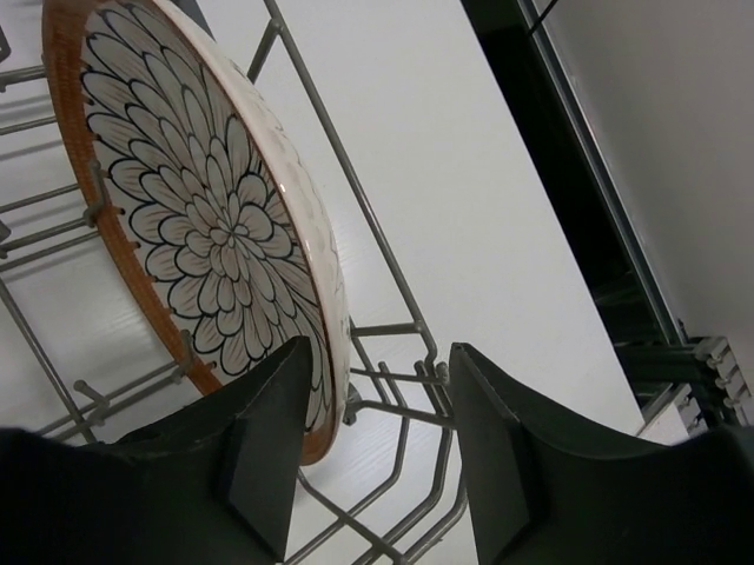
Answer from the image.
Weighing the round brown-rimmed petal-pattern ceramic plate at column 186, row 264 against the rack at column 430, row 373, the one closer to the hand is the rack.
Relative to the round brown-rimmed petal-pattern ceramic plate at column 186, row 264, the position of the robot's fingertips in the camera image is lower.
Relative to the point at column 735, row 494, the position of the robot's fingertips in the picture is higher.
